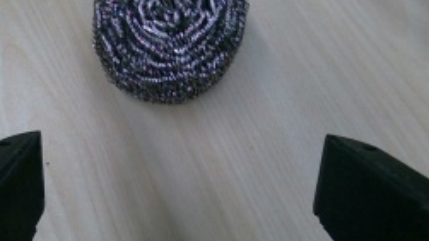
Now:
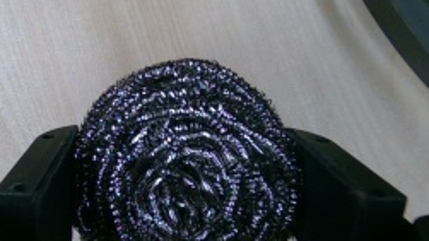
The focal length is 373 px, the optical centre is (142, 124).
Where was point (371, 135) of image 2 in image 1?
[366, 27]
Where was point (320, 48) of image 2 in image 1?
out of view
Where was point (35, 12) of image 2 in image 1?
out of view
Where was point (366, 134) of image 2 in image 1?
[361, 26]
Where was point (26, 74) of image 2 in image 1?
[44, 11]
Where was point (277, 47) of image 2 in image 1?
out of view
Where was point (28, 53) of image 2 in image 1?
out of view
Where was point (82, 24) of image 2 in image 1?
out of view
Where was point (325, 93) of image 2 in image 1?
out of view
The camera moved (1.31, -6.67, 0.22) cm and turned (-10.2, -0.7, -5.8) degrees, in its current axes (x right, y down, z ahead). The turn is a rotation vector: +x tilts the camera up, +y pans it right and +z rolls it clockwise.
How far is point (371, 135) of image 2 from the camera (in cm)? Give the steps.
In image 1: (366, 27)
Lens distortion: small
Without the rotation = (366, 27) rotated by (10.2, 0.7, 5.8) degrees = (399, -23)
Disparity in y = -23 − 135 = -158 px
Pixels from centre = -23 − 124 = -147 px
Depth = (focal length × move down − pixels from centre × move ahead) / disparity = (373 × (-6.67) − (-147) × 0.22) / (-158) = (-2487.91 − (-32.34)) / (-158) = -2455.57 / (-158) = 15.5 cm
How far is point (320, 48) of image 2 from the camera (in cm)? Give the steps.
In image 1: out of view, so can't triangulate
Depth by eye ≈ 15.6 cm
